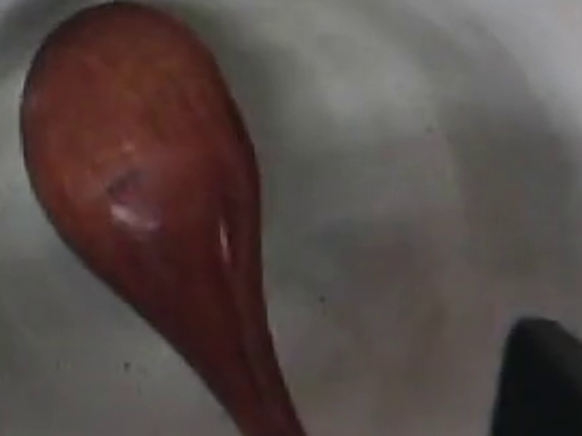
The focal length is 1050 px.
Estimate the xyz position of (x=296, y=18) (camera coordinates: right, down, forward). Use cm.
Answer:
(0.1, -3.6, 18.8)

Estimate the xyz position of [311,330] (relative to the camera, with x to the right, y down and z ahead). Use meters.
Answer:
(0.004, 0.022, 0.207)

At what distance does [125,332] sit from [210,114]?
59 millimetres

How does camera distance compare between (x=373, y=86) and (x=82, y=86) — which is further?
(x=373, y=86)

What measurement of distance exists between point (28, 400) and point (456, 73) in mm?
99

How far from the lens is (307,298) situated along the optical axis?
20.6 cm

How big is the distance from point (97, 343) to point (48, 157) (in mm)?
50

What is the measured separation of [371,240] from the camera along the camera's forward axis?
0.203 meters

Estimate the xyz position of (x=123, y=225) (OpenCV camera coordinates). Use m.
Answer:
(-0.027, 0.001, 0.166)

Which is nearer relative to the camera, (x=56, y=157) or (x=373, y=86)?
(x=56, y=157)

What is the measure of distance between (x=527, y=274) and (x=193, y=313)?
55mm

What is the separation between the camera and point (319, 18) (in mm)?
189

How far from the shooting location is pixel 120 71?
16.5cm

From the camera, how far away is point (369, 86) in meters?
0.195

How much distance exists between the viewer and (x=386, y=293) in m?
0.204

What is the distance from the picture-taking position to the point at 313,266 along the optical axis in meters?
0.204

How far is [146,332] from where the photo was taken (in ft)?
0.681

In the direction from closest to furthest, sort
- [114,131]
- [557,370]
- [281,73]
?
[557,370]
[114,131]
[281,73]

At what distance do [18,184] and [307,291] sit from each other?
59 mm

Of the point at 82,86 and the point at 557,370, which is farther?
the point at 82,86

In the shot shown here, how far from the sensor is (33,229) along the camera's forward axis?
0.197 metres

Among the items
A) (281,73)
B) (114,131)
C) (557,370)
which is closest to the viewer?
(557,370)

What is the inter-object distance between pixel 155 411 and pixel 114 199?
0.059 m
